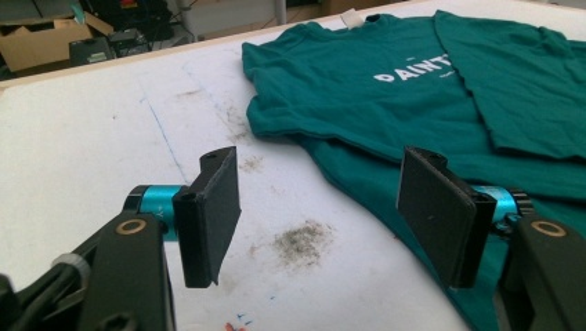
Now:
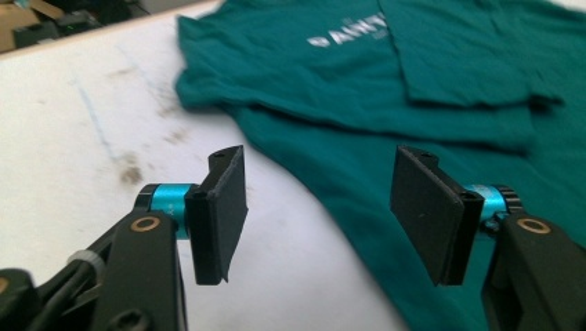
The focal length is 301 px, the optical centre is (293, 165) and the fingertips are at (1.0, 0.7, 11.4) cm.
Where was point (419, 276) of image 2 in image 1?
out of view
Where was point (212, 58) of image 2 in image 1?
[282, 87]
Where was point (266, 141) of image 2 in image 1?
[348, 179]
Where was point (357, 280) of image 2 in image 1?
out of view
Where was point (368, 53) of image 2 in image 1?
[440, 93]
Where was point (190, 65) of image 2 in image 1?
[260, 92]
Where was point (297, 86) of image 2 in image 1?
[372, 122]
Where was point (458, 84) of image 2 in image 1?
[544, 134]
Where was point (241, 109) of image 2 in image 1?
[319, 143]
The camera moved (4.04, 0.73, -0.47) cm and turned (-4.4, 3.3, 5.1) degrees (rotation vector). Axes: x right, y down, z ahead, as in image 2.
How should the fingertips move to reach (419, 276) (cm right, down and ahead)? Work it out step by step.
Same point in image 1: out of view, so can't triangulate
Estimated depth ≈ 13.1 cm
Right of the camera = (x - centre x) × depth / focal length = (419 - 293) × 13.1 / 301 = 5.5 cm
Down from the camera = (y - centre y) × depth / focal length = (276 - 165) × 13.1 / 301 = 4.8 cm
From the fingertips = (right, down, depth) - fingertips = (5.5, 4.8, 13.1) - (1.0, 0.7, 11.4) = (4.5, 4.1, 1.7) cm
Between the fingers? no
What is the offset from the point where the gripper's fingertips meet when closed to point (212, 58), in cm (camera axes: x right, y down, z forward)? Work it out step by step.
Same point in image 1: (282, 87)
Lens distortion: small
Without the rotation = (282, 87) rotated by (4.4, -3.3, -5.1) degrees = (256, 64)
Disparity in x = 256 - 212 = 44 px
Pixels from centre = 256 - 293 = -37 px
Depth = (focal length × move right - pixels from centre × move ahead) / disparity = (301 × 4.04 - (-37) × (-0.47)) / 44 = (1216.04 - 17.39) / 44 = 1198.65 / 44 = 27.2 cm
Right of the camera = (x - centre x) × depth / focal length = (212 - 293) × 27.2 / 301 = -7.3 cm
Down from the camera = (y - centre y) × depth / focal length = (58 - 165) × 27.2 / 301 = -9.7 cm
From the fingertips = (right, down, depth) - fingertips = (-7.3, -9.7, 27.2) - (1.0, 0.7, 11.4) = (-8.3, -10.4, 15.8) cm
Between the fingers? no
